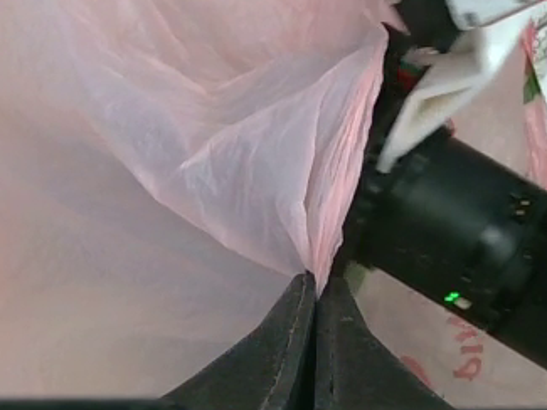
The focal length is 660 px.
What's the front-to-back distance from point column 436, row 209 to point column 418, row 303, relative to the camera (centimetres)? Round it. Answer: 17 cm
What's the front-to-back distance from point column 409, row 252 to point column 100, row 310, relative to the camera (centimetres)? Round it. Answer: 7 cm
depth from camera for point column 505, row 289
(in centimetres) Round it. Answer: 21 cm
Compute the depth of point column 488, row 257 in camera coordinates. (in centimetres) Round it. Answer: 21 cm
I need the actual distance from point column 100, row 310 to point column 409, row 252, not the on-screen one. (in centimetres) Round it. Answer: 14 cm
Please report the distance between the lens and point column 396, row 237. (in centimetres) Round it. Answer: 22 cm
